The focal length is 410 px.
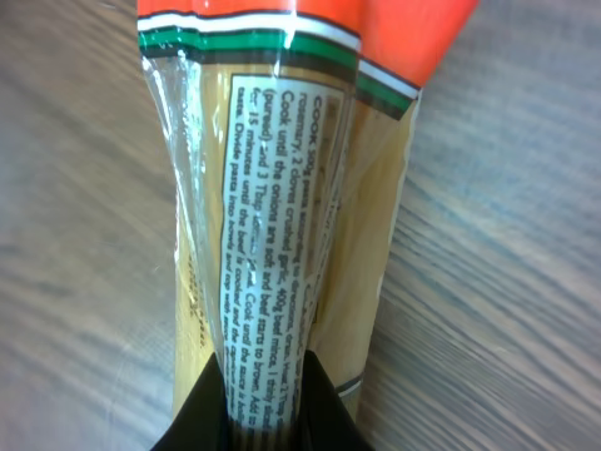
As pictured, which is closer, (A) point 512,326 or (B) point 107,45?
(A) point 512,326

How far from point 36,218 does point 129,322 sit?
0.090 m

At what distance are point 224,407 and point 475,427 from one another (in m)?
0.166

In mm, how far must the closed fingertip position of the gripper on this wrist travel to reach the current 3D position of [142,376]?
166

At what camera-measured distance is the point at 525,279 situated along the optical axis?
0.604 feet

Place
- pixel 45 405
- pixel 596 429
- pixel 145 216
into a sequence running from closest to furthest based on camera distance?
pixel 596 429 < pixel 145 216 < pixel 45 405

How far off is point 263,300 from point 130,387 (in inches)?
8.32

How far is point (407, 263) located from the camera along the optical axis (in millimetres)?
194

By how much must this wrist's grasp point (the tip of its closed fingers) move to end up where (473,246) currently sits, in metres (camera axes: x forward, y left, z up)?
(0.093, -0.085, 0.025)

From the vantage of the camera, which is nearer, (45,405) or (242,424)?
(242,424)

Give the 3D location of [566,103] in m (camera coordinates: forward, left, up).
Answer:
(0.178, -0.112, 0.052)

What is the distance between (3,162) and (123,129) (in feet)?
0.303

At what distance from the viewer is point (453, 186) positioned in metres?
0.189

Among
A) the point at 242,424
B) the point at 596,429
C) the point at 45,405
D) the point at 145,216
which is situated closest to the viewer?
the point at 242,424

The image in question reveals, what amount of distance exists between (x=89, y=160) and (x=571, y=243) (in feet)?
0.817

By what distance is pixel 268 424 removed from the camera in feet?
0.218

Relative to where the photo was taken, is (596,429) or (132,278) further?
(132,278)

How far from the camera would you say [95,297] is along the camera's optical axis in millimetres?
233

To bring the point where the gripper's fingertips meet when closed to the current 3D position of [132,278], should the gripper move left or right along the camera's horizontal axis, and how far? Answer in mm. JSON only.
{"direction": "left", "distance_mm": 90}

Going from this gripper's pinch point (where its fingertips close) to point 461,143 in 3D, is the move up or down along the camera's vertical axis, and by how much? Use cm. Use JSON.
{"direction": "up", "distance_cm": 7.1}

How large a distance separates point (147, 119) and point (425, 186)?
15.2 centimetres

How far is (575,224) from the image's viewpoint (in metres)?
0.179

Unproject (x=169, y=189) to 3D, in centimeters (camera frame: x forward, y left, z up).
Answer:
(22.0, 7.3, 2.0)

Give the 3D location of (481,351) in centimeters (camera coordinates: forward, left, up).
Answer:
(18.9, -8.1, -5.7)

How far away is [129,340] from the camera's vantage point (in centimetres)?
22.9

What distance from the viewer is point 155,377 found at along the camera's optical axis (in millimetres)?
226

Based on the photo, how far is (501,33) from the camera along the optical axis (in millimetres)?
183
